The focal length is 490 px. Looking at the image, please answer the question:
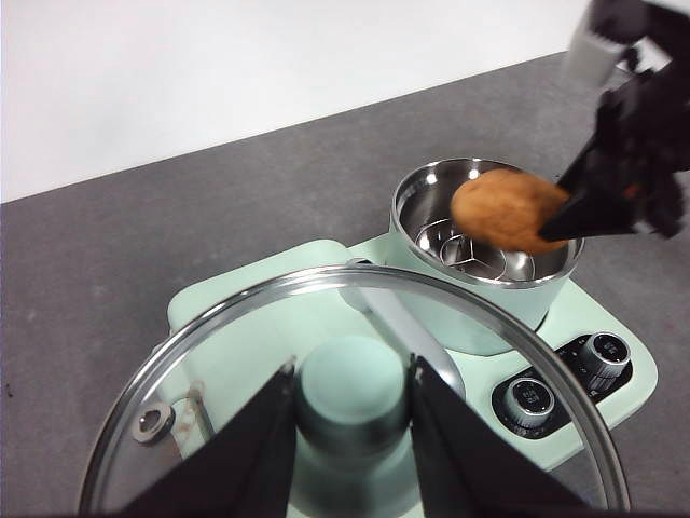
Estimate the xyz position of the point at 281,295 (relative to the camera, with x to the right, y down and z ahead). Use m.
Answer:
(-0.028, 0.014, 0.191)

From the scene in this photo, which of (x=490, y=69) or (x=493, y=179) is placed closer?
(x=493, y=179)

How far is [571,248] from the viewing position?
391mm

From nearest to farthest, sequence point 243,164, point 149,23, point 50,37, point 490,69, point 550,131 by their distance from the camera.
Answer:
point 50,37 < point 149,23 < point 243,164 < point 550,131 < point 490,69

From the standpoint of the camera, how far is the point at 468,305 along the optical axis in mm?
188

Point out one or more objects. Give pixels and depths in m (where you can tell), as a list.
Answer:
- orange-brown potato (508, 210): 0.372 m
- small steamer (483, 260): 0.435 m
- glass lid (215, 421)

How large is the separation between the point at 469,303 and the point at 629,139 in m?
0.209

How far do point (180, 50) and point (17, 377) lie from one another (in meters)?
0.402

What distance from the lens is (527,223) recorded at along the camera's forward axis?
14.59 inches

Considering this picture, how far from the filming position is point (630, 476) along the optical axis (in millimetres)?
402

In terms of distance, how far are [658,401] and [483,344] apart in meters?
0.191

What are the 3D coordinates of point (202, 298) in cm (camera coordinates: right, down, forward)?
(-12.3, 3.2, 40.0)

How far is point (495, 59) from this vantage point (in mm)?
894

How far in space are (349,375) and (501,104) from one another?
0.799 m

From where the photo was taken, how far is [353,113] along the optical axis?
0.782 meters

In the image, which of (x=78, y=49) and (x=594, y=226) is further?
(x=78, y=49)

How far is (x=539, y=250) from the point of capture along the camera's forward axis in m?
0.390

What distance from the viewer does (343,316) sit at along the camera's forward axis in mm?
393
